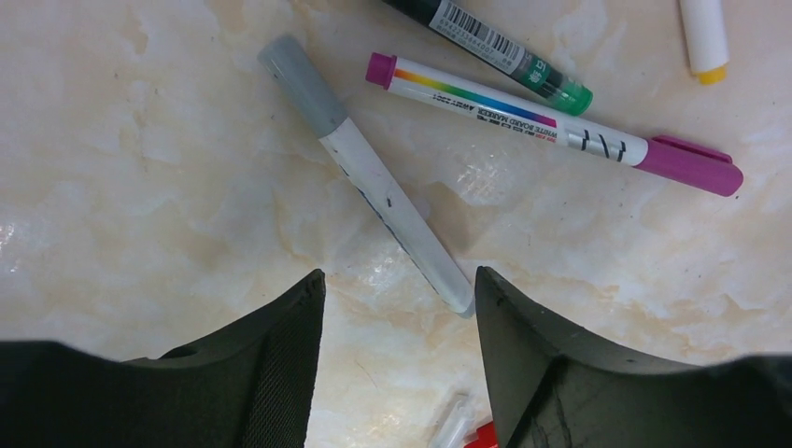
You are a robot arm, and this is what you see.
**how long is the grey pen cap actually, not in the image
No need to be exact. Don't use digits.**
Three centimetres.

**Not the length, the width: how wide is the grey pen cap? No need to be exact. Don't use digits.**
One centimetre.

**Please report the distance between the lens and the grey pen cap. No need to be exact. Don't use digits.**
Twelve centimetres.

